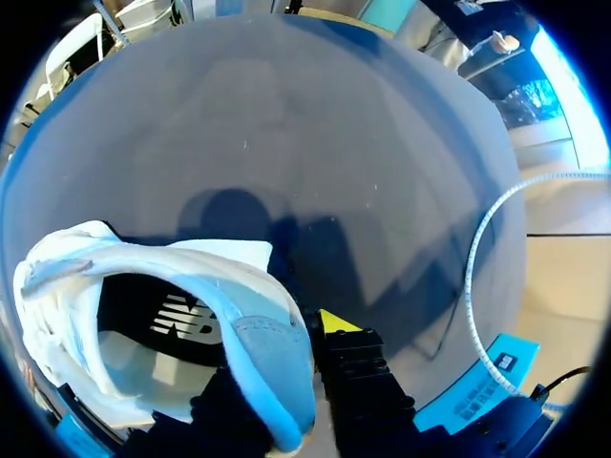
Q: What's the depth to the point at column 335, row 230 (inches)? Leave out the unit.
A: 6.3
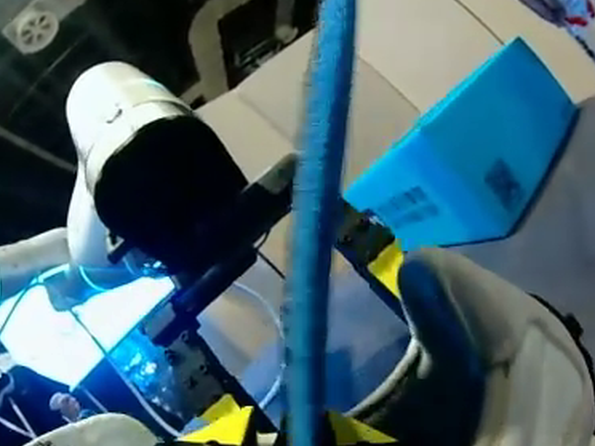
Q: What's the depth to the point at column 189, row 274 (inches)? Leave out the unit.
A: 6.9
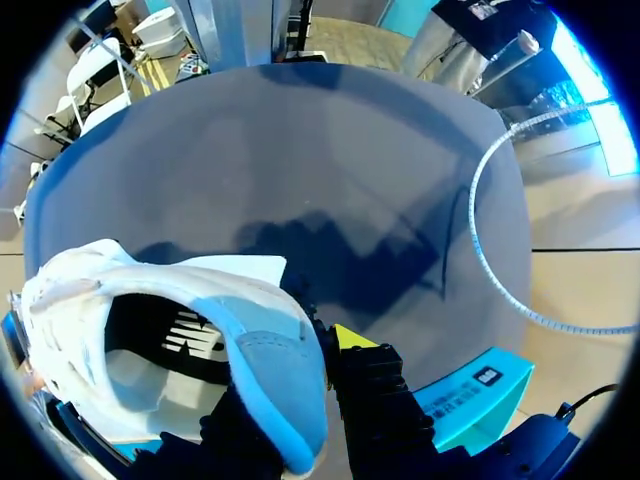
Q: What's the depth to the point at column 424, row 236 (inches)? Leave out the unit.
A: 12.1
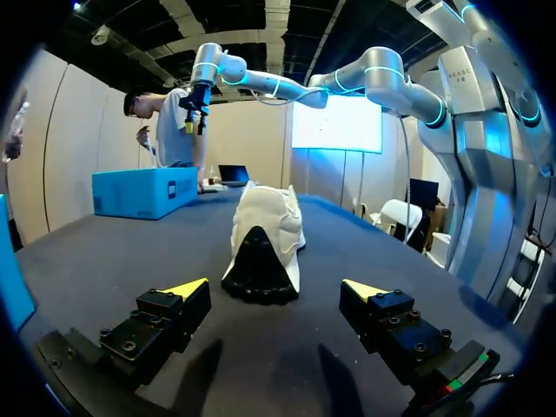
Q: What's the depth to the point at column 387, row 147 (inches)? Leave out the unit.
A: 81.6
